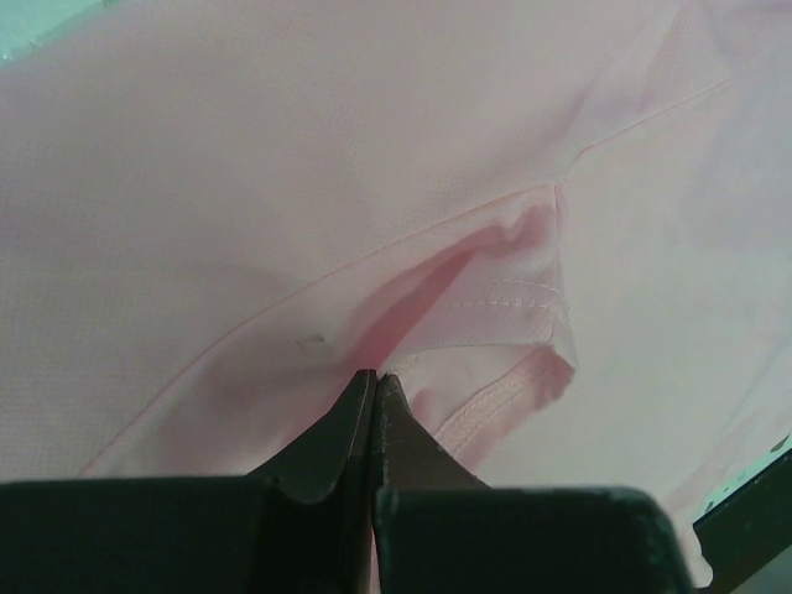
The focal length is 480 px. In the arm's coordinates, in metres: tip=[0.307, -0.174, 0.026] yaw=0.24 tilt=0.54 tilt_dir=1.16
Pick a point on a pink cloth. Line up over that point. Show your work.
Pink cloth: at (265, 198)
Spot straight below the gripper: (364, 357)
Gap right in the image ~ -0.027 m
Gap up in the image ~ 0.055 m
Image right, in the arm's axes = (cos(yaw), sin(yaw)) = (cos(0.24), sin(0.24)) = (0.971, 0.238)
Image up, in the arm's axes = (-sin(yaw), cos(yaw)) = (-0.238, 0.971)
Move = gap right * image right + gap up * image up = -0.027 * (0.971, 0.238) + 0.055 * (-0.238, 0.971) = (-0.039, 0.047) m
Target = tip + move = (0.307, -0.174) + (-0.039, 0.047) = (0.268, -0.127) m
Distance to move = sqrt((-0.039)**2 + 0.047**2) = 0.061 m
Lined up to begin with (within 0.02 m)? 0.061 >= 0.02, so no
